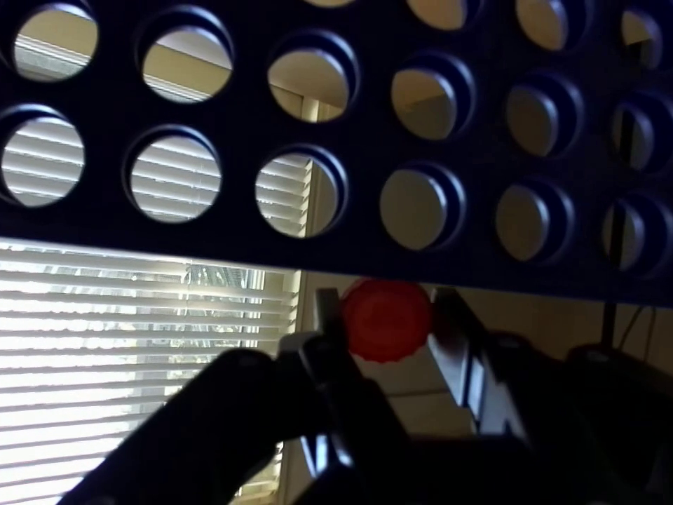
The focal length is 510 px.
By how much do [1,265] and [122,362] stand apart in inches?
7.18

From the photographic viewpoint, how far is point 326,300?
0.513 ft

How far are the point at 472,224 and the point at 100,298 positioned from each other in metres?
0.57

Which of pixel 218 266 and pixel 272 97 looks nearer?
pixel 272 97

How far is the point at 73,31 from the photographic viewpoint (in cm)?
56.8

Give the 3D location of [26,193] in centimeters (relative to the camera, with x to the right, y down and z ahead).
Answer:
(-34.3, -6.5, 54.5)

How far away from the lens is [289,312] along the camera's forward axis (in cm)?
77.9

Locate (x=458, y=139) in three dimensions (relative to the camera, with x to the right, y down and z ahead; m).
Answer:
(0.033, -0.031, 0.146)

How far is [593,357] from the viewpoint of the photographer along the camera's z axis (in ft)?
0.40

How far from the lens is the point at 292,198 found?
2.509ft

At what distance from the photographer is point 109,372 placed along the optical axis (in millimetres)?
620

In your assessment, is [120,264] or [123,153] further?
[120,264]

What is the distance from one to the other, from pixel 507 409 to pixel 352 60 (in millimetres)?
95

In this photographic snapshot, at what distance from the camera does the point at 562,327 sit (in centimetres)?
115.5

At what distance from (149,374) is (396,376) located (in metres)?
0.42

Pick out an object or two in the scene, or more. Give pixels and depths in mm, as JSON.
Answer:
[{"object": "orange chip", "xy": [386, 330], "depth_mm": 153}]

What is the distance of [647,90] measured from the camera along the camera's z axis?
6.22 inches
